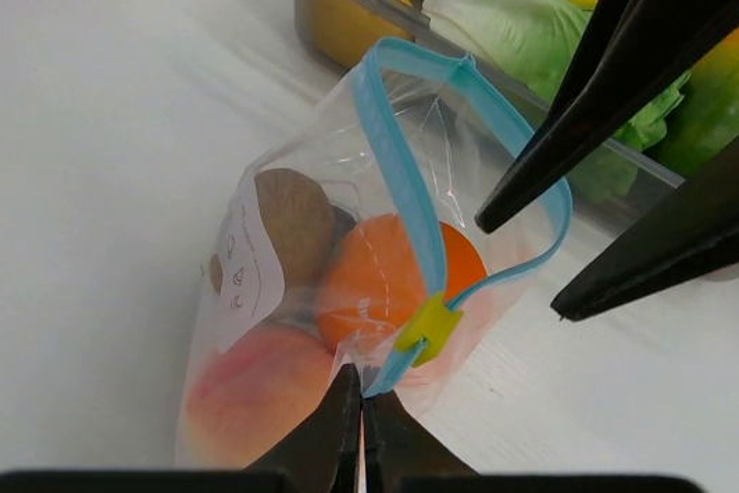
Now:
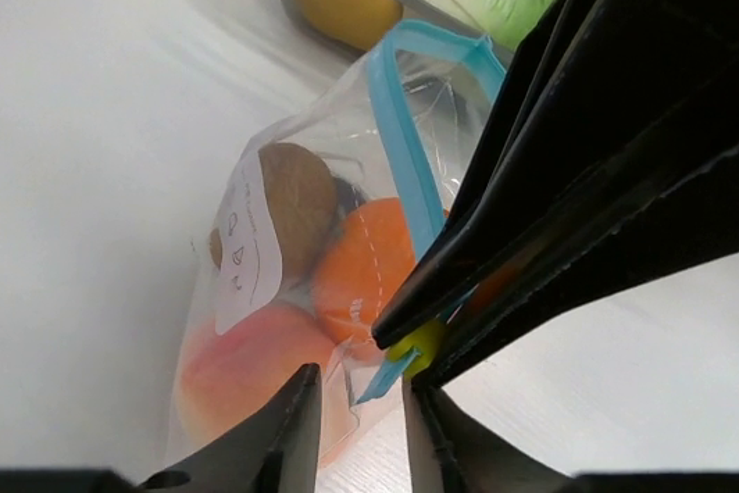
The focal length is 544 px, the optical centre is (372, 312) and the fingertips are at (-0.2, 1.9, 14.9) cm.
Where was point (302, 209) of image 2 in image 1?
[299, 229]
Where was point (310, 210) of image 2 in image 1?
[308, 230]
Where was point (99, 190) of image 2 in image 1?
[106, 212]
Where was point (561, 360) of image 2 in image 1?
[564, 385]
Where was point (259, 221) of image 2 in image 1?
[257, 242]
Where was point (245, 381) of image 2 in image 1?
[252, 399]
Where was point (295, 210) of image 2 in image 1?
[293, 231]
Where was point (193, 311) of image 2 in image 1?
[194, 337]
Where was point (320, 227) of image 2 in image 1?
[319, 245]
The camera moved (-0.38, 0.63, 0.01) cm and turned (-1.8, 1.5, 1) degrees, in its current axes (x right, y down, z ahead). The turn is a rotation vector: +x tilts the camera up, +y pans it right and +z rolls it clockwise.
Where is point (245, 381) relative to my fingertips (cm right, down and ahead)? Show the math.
Match in image 1: (252, 399)
Lens distortion: small
Corrected for the turn = (252, 399) rotated by (1.8, -1.5, -1) degrees = (239, 384)
Disparity in x = 239 - 245 = -6 px, too small to triangulate
Depth by eye ≈ 20.6 cm
Right of the camera = (x - centre x) · depth / focal length = (245 - 372) · 20.6 / 544 = -4.8 cm
Down from the camera = (y - centre y) · depth / focal length = (381 - 312) · 20.6 / 544 = 2.6 cm
Offset = (right, down, depth) - fingertips = (-4.8, 2.6, 20.6) - (-0.2, 1.9, 14.9) = (-4.6, 0.7, 5.7) cm
Is that point where the fingertips would close? no
